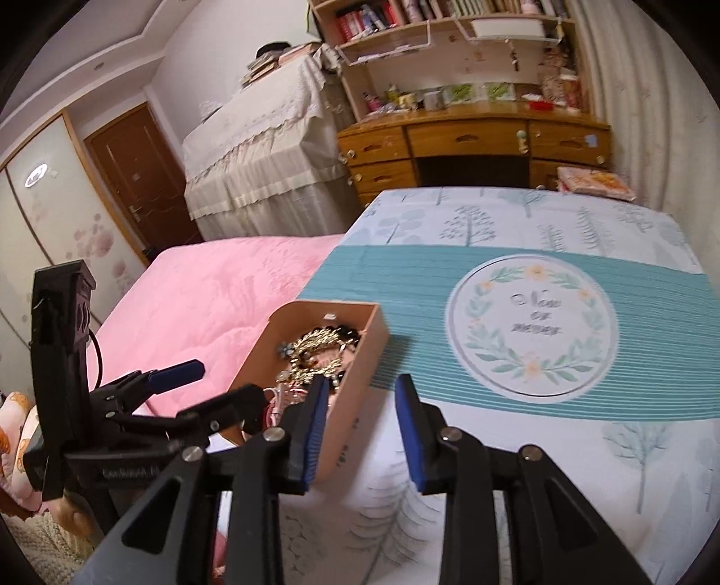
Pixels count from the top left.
Between the spot at pixel 209,333 and the spot at pixel 165,142, the one lying at greater depth is the spot at pixel 165,142.
The depth of the spot at pixel 300,122 is 110.0 cm.
Of the spot at pixel 366,169 and the spot at pixel 555,134, the shallower in depth is the spot at pixel 555,134.
Weighing the spot at pixel 533,191 against the spot at pixel 239,198 for camera distance, the nearer is the spot at pixel 533,191.
distance from the spot at pixel 239,198 to the spot at pixel 300,122 is roughly 67.3 cm
As the crow flies, the spot at pixel 555,134 to the spot at pixel 209,333 is 130.7 cm.
